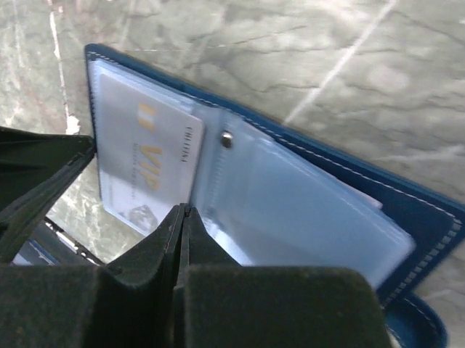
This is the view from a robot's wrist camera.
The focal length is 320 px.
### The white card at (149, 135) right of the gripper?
No.

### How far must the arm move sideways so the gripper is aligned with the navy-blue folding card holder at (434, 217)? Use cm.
Right by 7.6 centimetres.

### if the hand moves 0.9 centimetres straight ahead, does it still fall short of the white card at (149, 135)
Yes.

